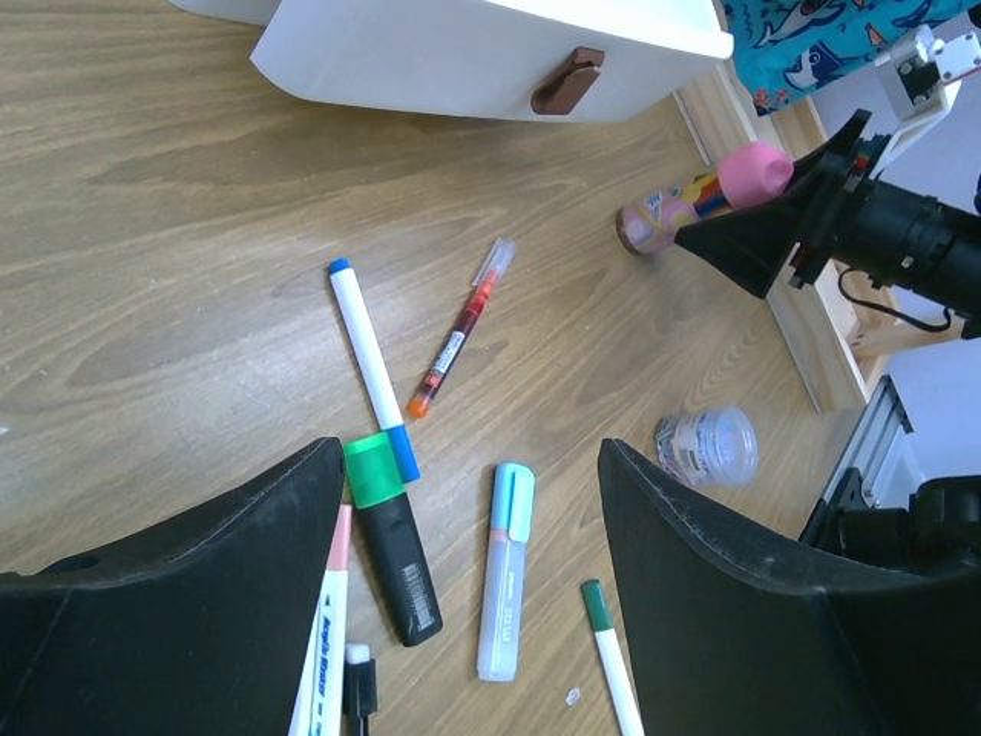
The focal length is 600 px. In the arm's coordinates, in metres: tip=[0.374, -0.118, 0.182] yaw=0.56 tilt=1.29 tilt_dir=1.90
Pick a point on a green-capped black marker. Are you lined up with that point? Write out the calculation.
Green-capped black marker: pixel (399, 560)
Where the gripper would land if lowered vertically: (256, 511)
Gap right in the picture ≈ 0.068 m
Gap up in the picture ≈ -0.020 m
Picture right, in the arm's axes = (cos(yaw), sin(yaw)) = (cos(0.56), sin(0.56)) = (0.847, 0.531)
Picture up, in the arm's axes = (-sin(yaw), cos(yaw)) = (-0.531, 0.847)
Move = gap right · picture right + gap up · picture up = 0.068 · (0.847, 0.531) + (-0.020) · (-0.531, 0.847) = (0.068, 0.019) m
Target = tip + move = (0.374, -0.118) + (0.068, 0.019) = (0.442, -0.099) m
Length of the move = √(0.068² + 0.019²) = 0.071 m
Lined up (within 0.02 m)? 0.071 ≥ 0.02, so no
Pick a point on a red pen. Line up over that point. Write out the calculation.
Red pen: pixel (457, 335)
Where the gripper would land if lowered vertically: (256, 511)
Gap right in the picture ≈ 0.101 m
Gap up in the picture ≈ 0.109 m
Picture right, in the arm's axes = (cos(yaw), sin(yaw)) = (cos(0.56), sin(0.56)) = (0.847, 0.531)
Picture up, in the arm's axes = (-sin(yaw), cos(yaw)) = (-0.531, 0.847)
Move = gap right · picture right + gap up · picture up = 0.101 · (0.847, 0.531) + 0.109 · (-0.531, 0.847) = (0.028, 0.146) m
Target = tip + move = (0.374, -0.118) + (0.028, 0.146) = (0.402, 0.028) m
Length of the move = √(0.028² + 0.146²) = 0.149 m
Lined up already (within 0.02 m)? 0.149 ≥ 0.02, so no
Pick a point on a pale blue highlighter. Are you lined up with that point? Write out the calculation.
Pale blue highlighter: pixel (506, 591)
Where the gripper would land if lowered vertically: (256, 511)
Gap right in the picture ≈ 0.139 m
Gap up in the picture ≈ -0.035 m
Picture right, in the arm's axes = (cos(yaw), sin(yaw)) = (cos(0.56), sin(0.56)) = (0.847, 0.531)
Picture up, in the arm's axes = (-sin(yaw), cos(yaw)) = (-0.531, 0.847)
Move = gap right · picture right + gap up · picture up = 0.139 · (0.847, 0.531) + (-0.035) · (-0.531, 0.847) = (0.136, 0.044) m
Target = tip + move = (0.374, -0.118) + (0.136, 0.044) = (0.510, -0.074) m
Length of the move = √(0.136² + 0.044²) = 0.143 m
Lined up (within 0.02 m)? 0.143 ≥ 0.02, so no
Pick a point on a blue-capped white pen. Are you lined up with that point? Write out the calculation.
Blue-capped white pen: pixel (368, 361)
Where the gripper would land if lowered vertically: (256, 511)
Gap right in the picture ≈ 0.045 m
Gap up in the picture ≈ 0.080 m
Picture right, in the arm's axes = (cos(yaw), sin(yaw)) = (cos(0.56), sin(0.56)) = (0.847, 0.531)
Picture up, in the arm's axes = (-sin(yaw), cos(yaw)) = (-0.531, 0.847)
Move = gap right · picture right + gap up · picture up = 0.045 · (0.847, 0.531) + 0.080 · (-0.531, 0.847) = (-0.004, 0.092) m
Target = tip + move = (0.374, -0.118) + (-0.004, 0.092) = (0.370, -0.026) m
Length of the move = √((-0.004)² + 0.092²) = 0.092 m
Lined up (within 0.02 m)? 0.092 ≥ 0.02, so no
